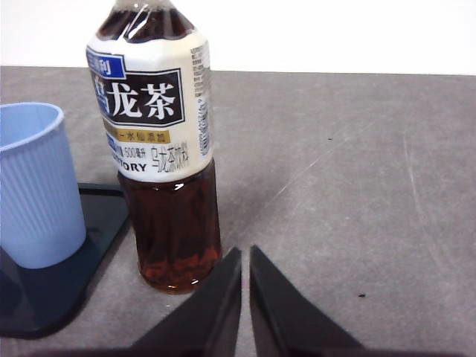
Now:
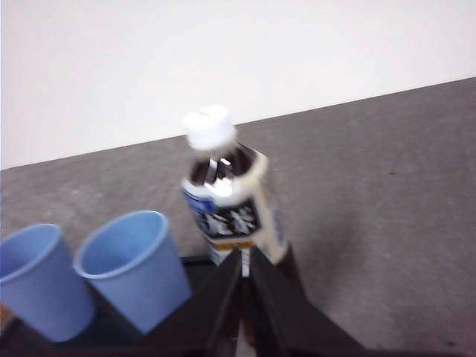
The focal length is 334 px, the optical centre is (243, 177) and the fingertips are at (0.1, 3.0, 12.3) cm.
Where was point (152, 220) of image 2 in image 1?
[46, 112]
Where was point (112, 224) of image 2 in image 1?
out of view
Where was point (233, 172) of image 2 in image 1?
[159, 31]
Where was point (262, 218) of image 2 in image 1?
[187, 106]
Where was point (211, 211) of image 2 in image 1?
[120, 78]
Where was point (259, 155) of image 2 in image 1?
[198, 30]
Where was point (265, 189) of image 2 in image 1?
[197, 69]
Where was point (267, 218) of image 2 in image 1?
[193, 109]
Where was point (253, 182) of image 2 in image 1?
[184, 53]
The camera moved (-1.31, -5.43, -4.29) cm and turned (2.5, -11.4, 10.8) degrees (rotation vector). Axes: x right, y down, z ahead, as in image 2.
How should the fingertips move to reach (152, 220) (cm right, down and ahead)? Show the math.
In image 1: (46, 112)
Lens distortion: small
With the camera's turn undone = (46, 112) rotated by (-2.5, 11.4, -10.8) degrees = (121, 161)
Parallax in y = 161 - 220 = -59 px
Pixels from centre = 161 - 177 = -16 px
Depth = (focal length * move down - pixels from centre * move ahead) / parallax = (334 * (-5.43) - (-16) * (-4.29)) / (-59) = (-1813.62 - 68.64) / (-59) = -1882.26 / (-59) = 31.9 cm
Right of the camera = (x - centre x) * depth / focal length = (152 - 243) * 31.9 / 334 = -8.7 cm
Down from the camera = (y - centre y) * depth / focal length = (220 - 177) * 31.9 / 334 = 4.1 cm
Offset = (right, down, depth) - fingertips = (-8.7, 4.1, 31.9) - (0.1, 3.0, 12.3) = (-8.8, 1.1, 19.6) cm
Would closing now pinch that exact spot? no
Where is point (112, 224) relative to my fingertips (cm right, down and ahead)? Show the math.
In image 1: out of view, so can't triangulate
Depth: about 32.9 cm
Right of the camera = (x - centre x) * depth / focal length = (112 - 243) * 32.9 / 334 = -12.9 cm
Down from the camera = (y - centre y) * depth / focal length = (224 - 177) * 32.9 / 334 = 4.6 cm
Offset = (right, down, depth) - fingertips = (-12.9, 4.6, 32.9) - (0.1, 3.0, 12.3) = (-13.0, 1.6, 20.6) cm
Would closing now pinch that exact spot? no
